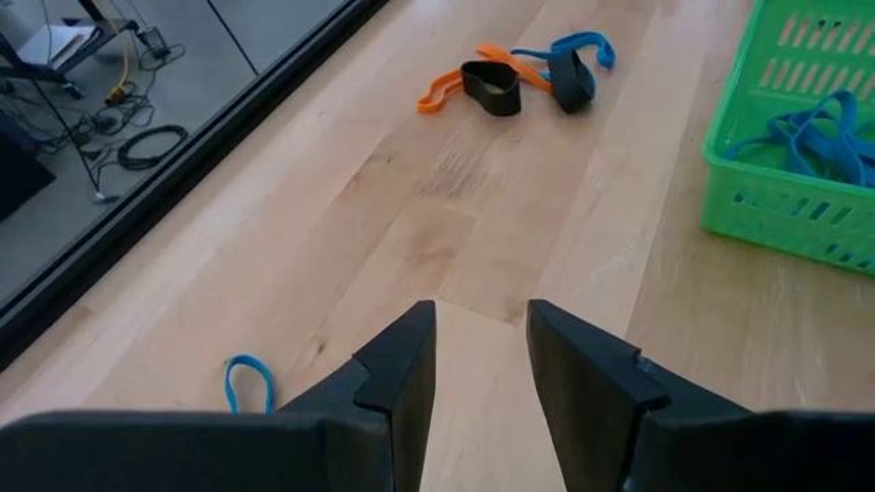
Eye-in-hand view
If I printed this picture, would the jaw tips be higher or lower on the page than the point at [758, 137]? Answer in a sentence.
The jaw tips are lower in the picture.

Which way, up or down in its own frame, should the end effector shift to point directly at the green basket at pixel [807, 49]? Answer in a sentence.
Move up.

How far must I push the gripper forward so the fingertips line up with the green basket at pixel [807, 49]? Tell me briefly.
18 cm along the approach axis.

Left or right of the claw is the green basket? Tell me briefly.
Right, that's it.

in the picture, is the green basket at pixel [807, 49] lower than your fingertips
No.

